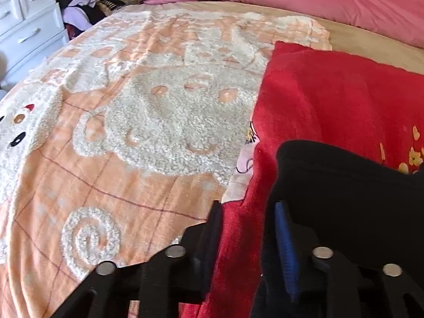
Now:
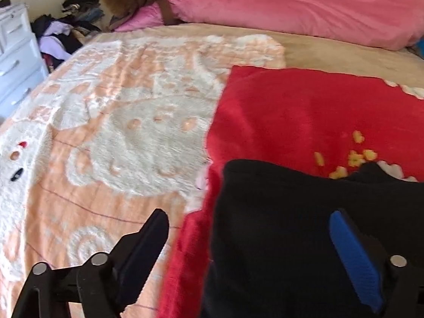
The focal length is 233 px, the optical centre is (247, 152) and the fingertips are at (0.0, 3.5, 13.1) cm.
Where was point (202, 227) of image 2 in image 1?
[246, 224]
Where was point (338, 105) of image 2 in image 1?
[393, 96]
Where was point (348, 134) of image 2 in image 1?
[407, 129]
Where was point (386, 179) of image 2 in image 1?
out of view
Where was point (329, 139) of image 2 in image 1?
[388, 131]
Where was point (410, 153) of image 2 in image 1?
out of view
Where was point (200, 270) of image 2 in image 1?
[240, 282]
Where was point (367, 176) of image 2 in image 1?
out of view
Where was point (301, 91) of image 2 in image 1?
[354, 75]
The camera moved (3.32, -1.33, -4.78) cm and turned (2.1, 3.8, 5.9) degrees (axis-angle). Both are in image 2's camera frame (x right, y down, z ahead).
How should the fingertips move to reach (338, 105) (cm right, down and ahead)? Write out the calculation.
Match in image 1: (393, 96)
Lens distortion: too large to triangulate
Depth by eye ≈ 31.6 cm
Right of the camera ≈ 13.2 cm
Down from the camera ≈ -6.8 cm
Offset = (right, down, depth) - fingertips = (13.2, -6.8, 31.6) - (0.0, 3.5, 13.1) = (13.2, -10.3, 18.5) cm
Is that point where the fingertips would close? no
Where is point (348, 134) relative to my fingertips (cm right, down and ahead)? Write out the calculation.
Match in image 1: (407, 129)
Lens distortion: too large to triangulate
Depth by eye ≈ 28.0 cm
Right of the camera ≈ 13.0 cm
Down from the camera ≈ -2.3 cm
Offset = (right, down, depth) - fingertips = (13.0, -2.3, 28.0) - (0.0, 3.5, 13.1) = (13.0, -5.8, 14.9) cm
Is that point where the fingertips would close? no
